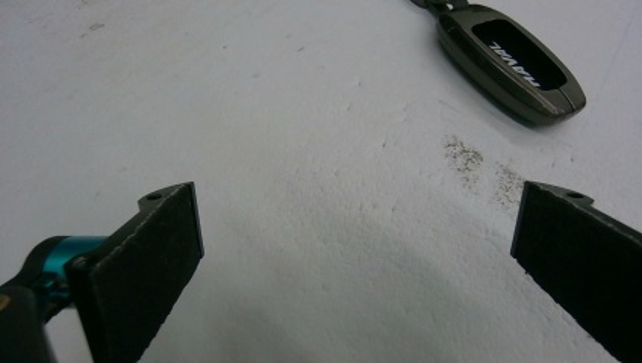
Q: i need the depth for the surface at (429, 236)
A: 131 mm
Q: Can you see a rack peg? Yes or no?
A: no
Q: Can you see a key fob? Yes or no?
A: yes
